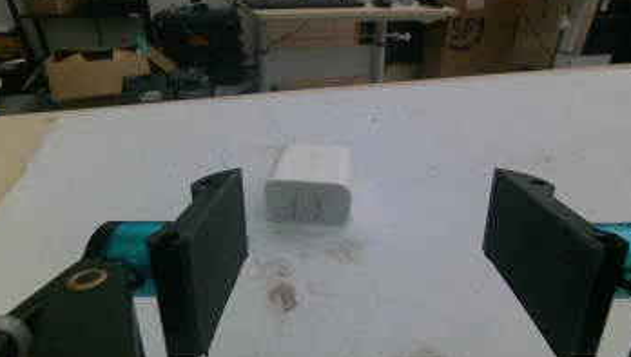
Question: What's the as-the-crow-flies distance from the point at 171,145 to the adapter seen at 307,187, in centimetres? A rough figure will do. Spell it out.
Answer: fifteen centimetres

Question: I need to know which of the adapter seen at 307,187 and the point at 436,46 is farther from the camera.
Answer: the point at 436,46

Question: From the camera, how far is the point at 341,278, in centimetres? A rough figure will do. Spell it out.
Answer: eighteen centimetres

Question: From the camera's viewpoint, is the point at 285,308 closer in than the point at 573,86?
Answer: yes

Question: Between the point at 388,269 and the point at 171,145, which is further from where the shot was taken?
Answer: the point at 171,145

